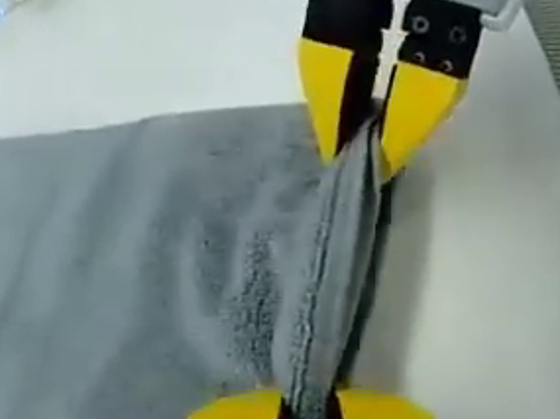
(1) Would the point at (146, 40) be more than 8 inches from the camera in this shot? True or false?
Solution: true
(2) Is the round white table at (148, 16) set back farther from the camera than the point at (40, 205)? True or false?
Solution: true
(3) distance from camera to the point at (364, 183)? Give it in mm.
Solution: 142 millimetres
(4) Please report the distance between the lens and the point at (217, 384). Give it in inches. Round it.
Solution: 5 inches
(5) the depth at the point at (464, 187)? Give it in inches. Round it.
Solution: 6 inches
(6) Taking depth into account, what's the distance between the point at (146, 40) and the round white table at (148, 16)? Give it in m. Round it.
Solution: 0.05 metres
